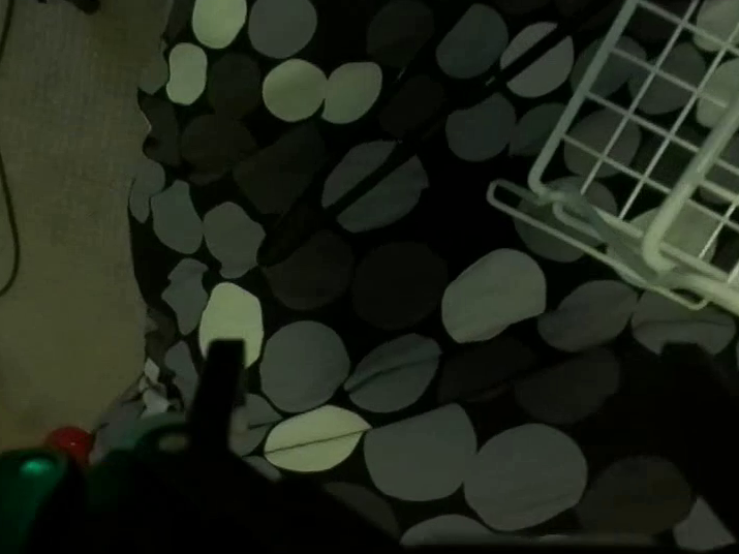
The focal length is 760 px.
What's the depth of the surface at x=47, y=99 in this frame?
[a] 135.1 centimeters [b] 251.8 centimeters [c] 469.2 centimeters
[a]
Compute the depth of the surface at x=479, y=140 in camera coordinates.
[a] 129.6 centimeters [b] 59.7 centimeters
[b]
Let me know the depth of the surface at x=487, y=536.
[a] 33.4 centimeters [b] 118.9 centimeters [c] 224.4 centimeters [d] 63.0 centimeters
[d]
Need depth of the surface at x=523, y=361 from the camera.
[a] 42.4 centimeters [b] 64.0 centimeters
[b]
What's the distance from my viewpoint to the surface at x=95, y=312?
[a] 72.3 centimeters [b] 18.0 centimeters [c] 36.1 centimeters [d] 144.8 centimeters
[d]
Can you measure the surface at x=460, y=479 to the surface at x=47, y=99?
[a] 109.6 centimeters [b] 237.0 centimeters
[a]
Need depth of the surface at x=460, y=479 from the camera.
[a] 32.0 centimeters [b] 16.2 centimeters [c] 63.2 centimeters
[c]
What's the distance from my viewpoint to the surface at x=602, y=147?
[a] 90.5 centimeters [b] 60.3 centimeters
[b]
